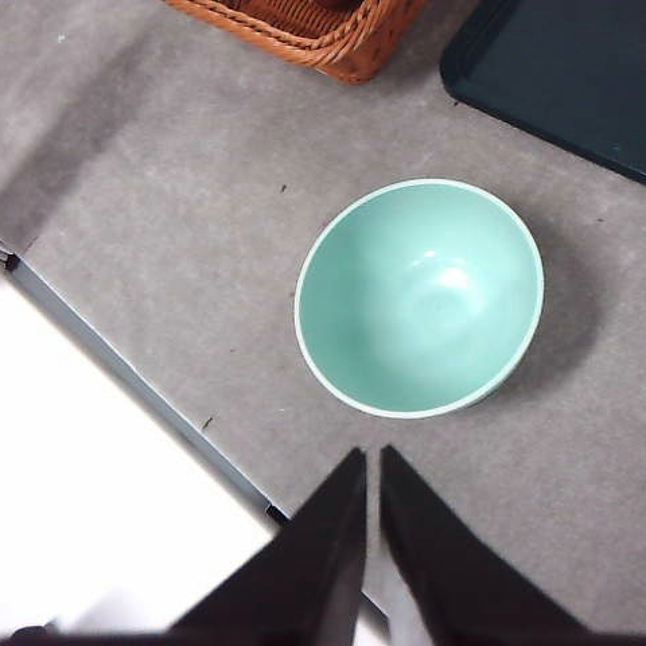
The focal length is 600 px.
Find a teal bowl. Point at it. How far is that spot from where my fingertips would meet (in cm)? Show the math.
Where the fingertips would meet: pixel (374, 467), depth ≈ 12.3 cm
Teal bowl: pixel (417, 306), depth ≈ 33.9 cm
Ahead = object depth − fingertip depth = 33.9 − 12.3 = 21.6 cm
Right of the fingertips ≈ 2.6 cm
Down from the fingertips ≈ -3.8 cm
Total distance = √(ahead² + right² + down²) = √(21.6² + 2.6² + (-3.8)²) = 22.1 cm
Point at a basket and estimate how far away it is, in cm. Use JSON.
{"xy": [349, 46], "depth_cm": 34.2}
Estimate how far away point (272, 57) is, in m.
0.44
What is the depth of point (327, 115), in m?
0.41
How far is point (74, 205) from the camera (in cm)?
45.7
